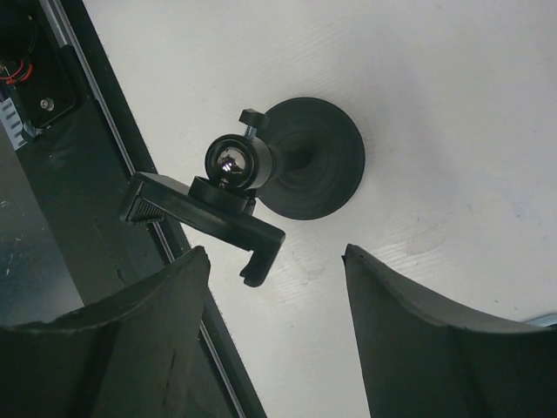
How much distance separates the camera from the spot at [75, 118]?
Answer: approx. 37.4 centimetres
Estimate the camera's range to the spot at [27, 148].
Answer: approx. 39.5 centimetres
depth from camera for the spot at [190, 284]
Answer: approx. 12.1 centimetres
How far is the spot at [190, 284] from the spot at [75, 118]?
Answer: approx. 34.5 centimetres
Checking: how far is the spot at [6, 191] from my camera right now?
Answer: approx. 42.4 centimetres
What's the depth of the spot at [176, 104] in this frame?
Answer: approx. 34.6 centimetres
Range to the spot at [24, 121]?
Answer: approx. 38.8 centimetres
